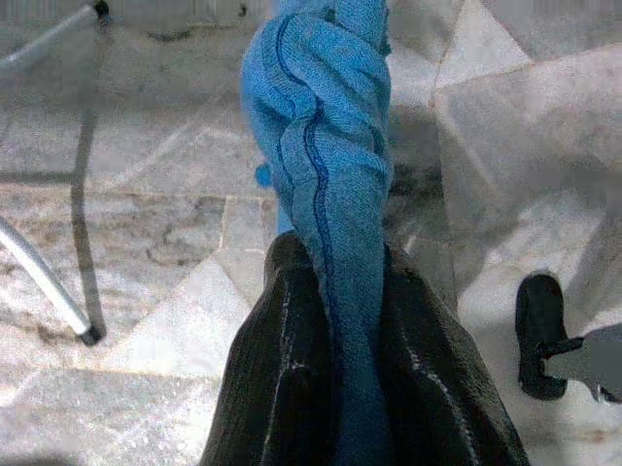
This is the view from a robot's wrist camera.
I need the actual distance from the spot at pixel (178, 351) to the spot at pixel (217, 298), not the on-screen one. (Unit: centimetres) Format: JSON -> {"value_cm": 10.7}
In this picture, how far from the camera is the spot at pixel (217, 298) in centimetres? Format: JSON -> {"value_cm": 64.6}
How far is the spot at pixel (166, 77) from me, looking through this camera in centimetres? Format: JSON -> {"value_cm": 68.6}
